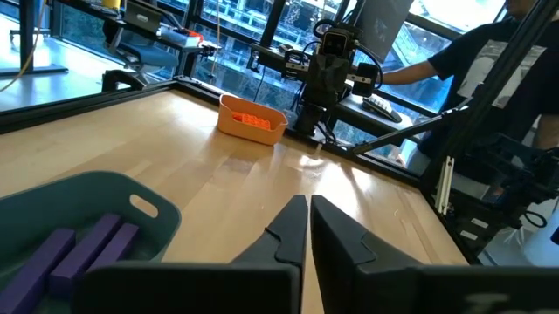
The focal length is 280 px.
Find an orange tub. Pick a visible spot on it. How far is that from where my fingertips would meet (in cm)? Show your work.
Where the fingertips would meet: pixel (308, 209), depth ≈ 11.0 cm
Orange tub: pixel (249, 131), depth ≈ 60.1 cm
Ahead = object depth - fingertip depth = 60.1 - 11.0 = 49.1 cm
Right of the fingertips ≈ -8.0 cm
Down from the fingertips ≈ -8.0 cm
Straight-line distance = √(ahead² + right² + down²) = √(49.1² + (-8.0)² + (-8.0)²) = 50.4 cm
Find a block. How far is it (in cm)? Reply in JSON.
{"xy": [82, 255], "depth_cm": 21.6}
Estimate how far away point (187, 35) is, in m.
1.917
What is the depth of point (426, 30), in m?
3.175
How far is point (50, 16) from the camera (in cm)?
327.6
